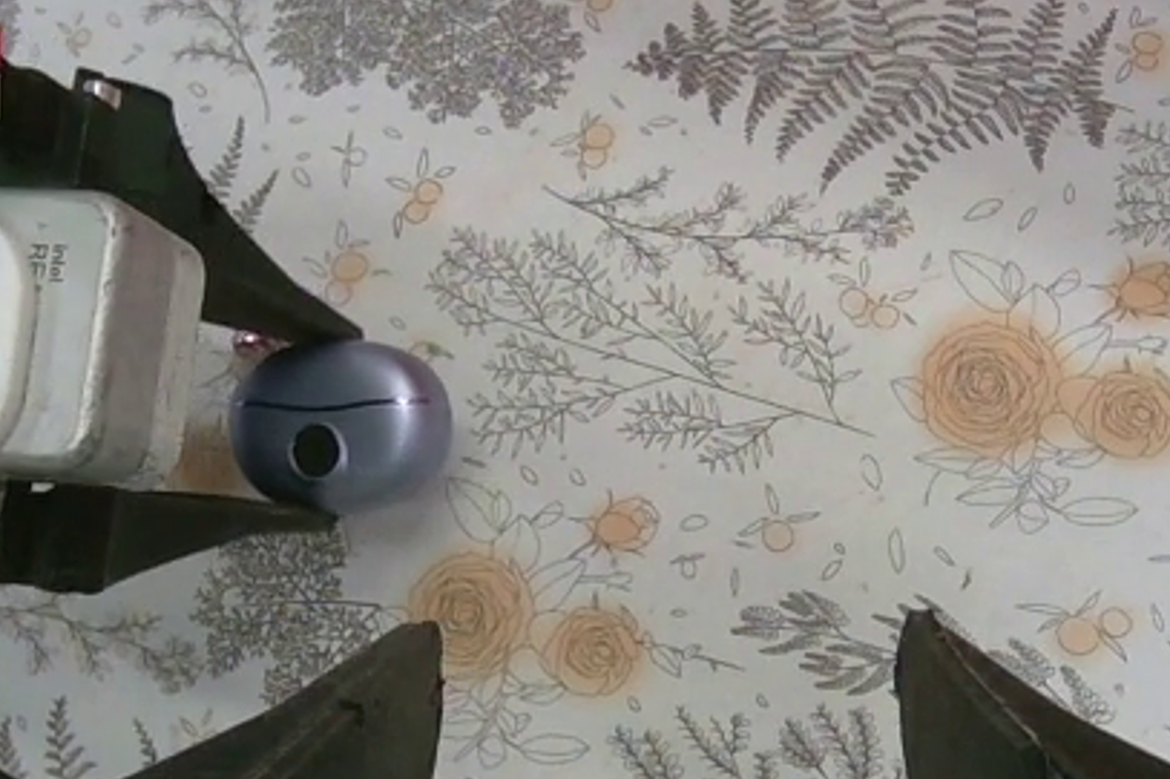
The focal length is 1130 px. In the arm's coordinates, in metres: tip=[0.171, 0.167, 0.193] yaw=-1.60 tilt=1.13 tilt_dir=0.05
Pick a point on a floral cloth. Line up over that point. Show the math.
Floral cloth: pixel (1039, 219)
Where the gripper would land: (788, 729)
Gap right in the image ≈ 0.082 m
Gap up in the image ≈ 0.152 m
Image right, in the arm's axes = (cos(yaw), sin(yaw)) = (cos(-1.60), sin(-1.60)) = (-0.029, -1.000)
Image up, in the arm's axes = (-sin(yaw), cos(yaw)) = (1.000, -0.029)
Move = gap right * image right + gap up * image up = 0.082 * (-0.029, -1.000) + 0.152 * (1.000, -0.029) = (0.150, -0.086) m
New position = tip + move = (0.171, 0.167) + (0.150, -0.086) = (0.321, 0.081) m
Distance to move = sqrt(0.150^2 + (-0.086)^2) = 0.173 m
Lined up already (within 0.02 m)? 0.173 >= 0.02, so no
